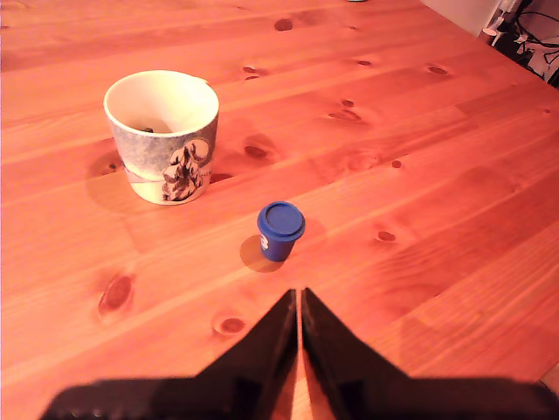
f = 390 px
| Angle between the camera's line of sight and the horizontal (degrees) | 49° |
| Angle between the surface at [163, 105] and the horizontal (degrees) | 86° |
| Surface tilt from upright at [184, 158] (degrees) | 5° |
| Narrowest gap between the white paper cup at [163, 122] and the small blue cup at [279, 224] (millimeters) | 62mm |
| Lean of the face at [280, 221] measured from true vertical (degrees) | 89° |
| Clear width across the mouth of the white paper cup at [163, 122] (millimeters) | 77mm |
